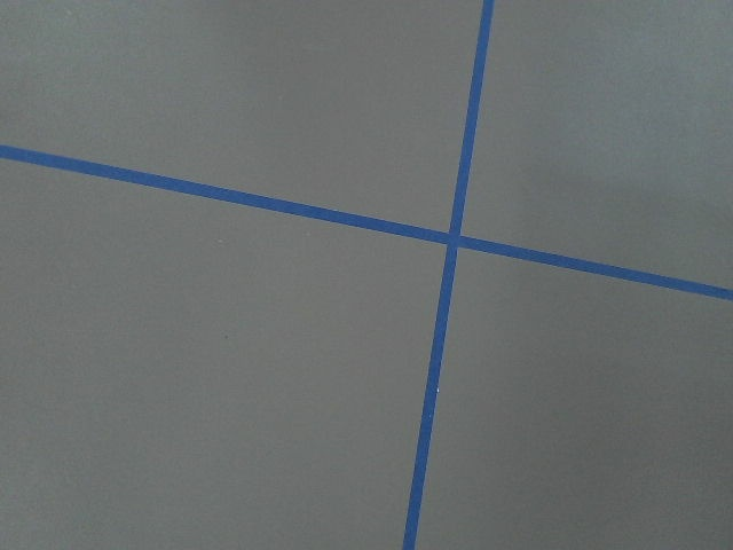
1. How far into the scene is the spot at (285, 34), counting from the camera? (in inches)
17.6 in
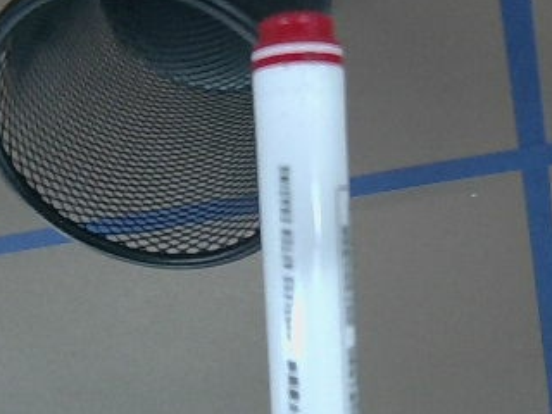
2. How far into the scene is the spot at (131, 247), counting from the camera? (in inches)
9.9 in
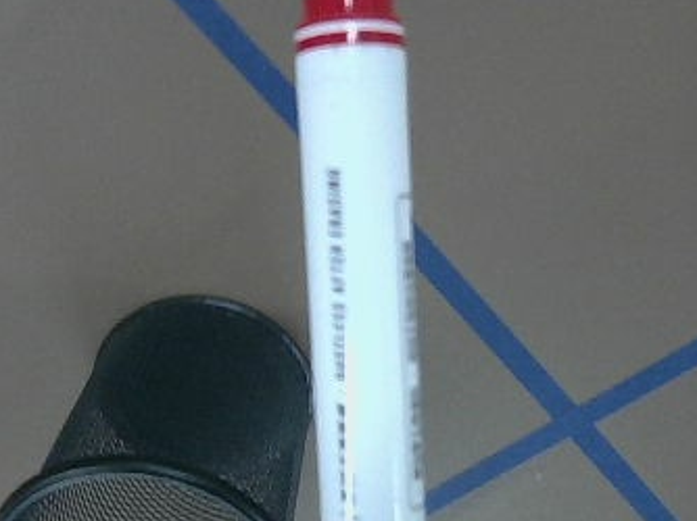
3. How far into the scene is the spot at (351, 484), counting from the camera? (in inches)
4.7 in
